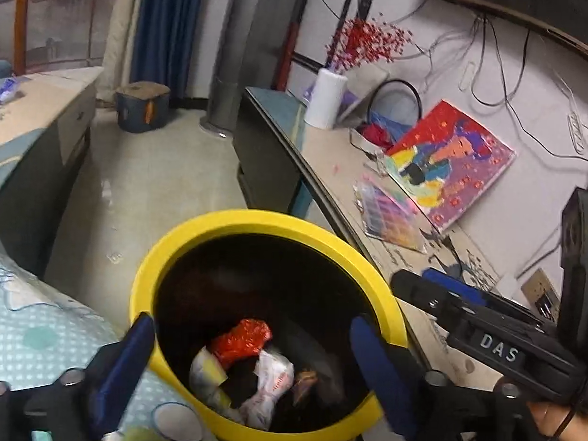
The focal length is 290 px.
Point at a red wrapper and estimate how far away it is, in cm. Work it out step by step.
Position in the image: (241, 339)
Endpoints: (231, 328), (252, 356)
Apparent size = √((252 − 231)² + (356 − 328)²) = 35 px
Real size ≈ 5.4 cm
Distance from the camera = focal length × real size ÷ apparent size = 290 × 5.4 ÷ 35 = 44.7 cm
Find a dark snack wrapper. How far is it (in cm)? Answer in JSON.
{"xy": [307, 382], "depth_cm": 38.8}
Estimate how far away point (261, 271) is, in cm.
38.3
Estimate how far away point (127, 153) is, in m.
1.343
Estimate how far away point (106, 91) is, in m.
1.523
